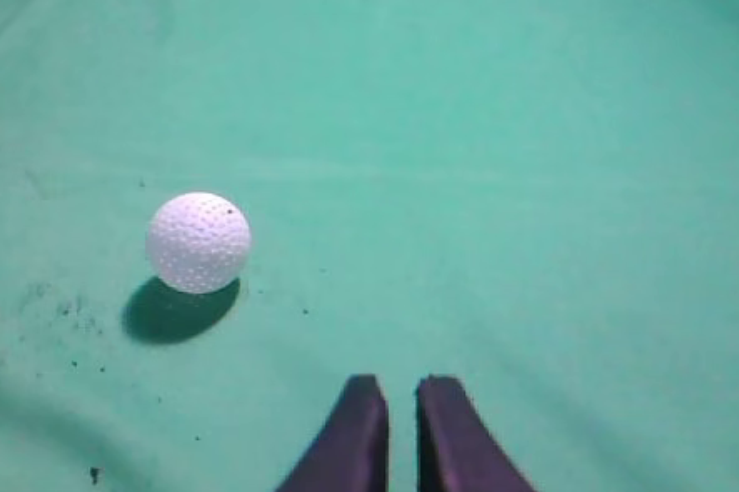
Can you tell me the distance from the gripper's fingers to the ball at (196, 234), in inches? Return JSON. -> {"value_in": 8.2}
